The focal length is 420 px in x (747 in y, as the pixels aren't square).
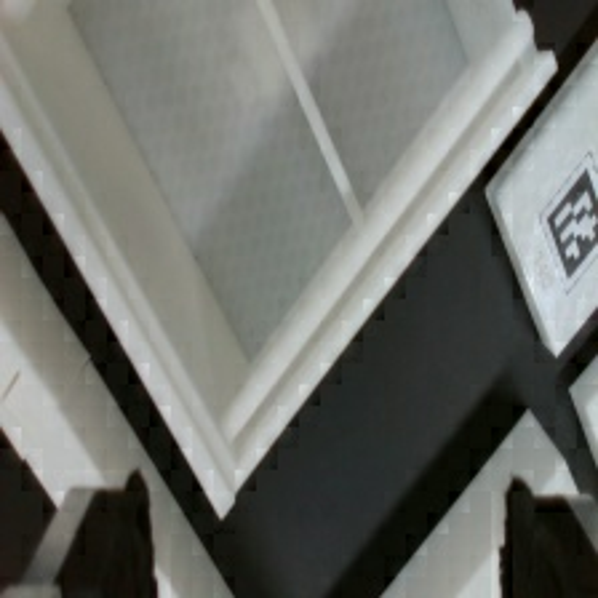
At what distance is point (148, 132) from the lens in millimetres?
182

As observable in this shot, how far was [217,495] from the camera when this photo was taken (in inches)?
5.69

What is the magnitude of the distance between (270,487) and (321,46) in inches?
4.78

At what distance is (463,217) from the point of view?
195 mm

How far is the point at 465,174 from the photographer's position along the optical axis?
13.3 centimetres

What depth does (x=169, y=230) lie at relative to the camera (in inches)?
7.07

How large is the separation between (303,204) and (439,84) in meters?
0.07

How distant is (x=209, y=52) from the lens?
0.18 metres

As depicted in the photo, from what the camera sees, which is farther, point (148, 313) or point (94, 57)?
point (94, 57)

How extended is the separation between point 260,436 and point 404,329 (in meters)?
0.09

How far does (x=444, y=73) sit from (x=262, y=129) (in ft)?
0.26

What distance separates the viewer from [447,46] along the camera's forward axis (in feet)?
0.60

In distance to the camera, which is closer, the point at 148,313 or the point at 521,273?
the point at 148,313

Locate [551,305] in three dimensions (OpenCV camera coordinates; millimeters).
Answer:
(112, 3, 192)

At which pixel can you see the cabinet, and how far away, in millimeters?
(254,201), 189 millimeters

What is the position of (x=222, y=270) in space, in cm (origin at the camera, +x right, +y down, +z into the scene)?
(-3.7, -0.6, 19.3)

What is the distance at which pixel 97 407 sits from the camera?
184mm

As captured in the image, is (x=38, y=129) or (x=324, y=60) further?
(x=324, y=60)
